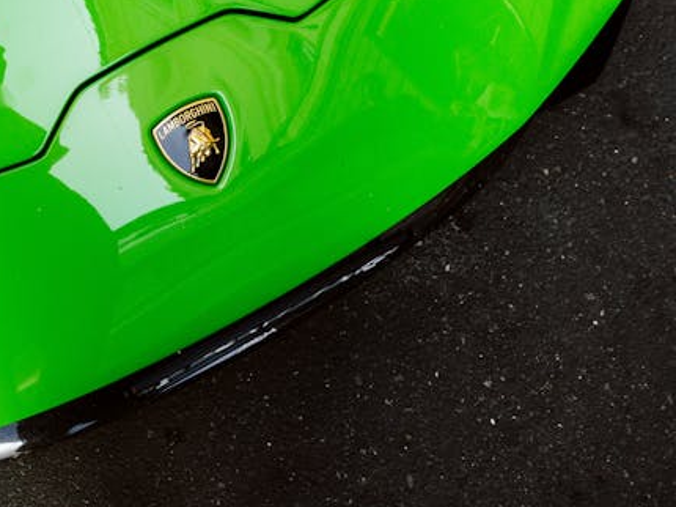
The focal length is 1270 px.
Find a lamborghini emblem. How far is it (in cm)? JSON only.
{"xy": [195, 139], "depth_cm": 96.5}
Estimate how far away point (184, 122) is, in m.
0.96
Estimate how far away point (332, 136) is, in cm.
99.0
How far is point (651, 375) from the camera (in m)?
1.44
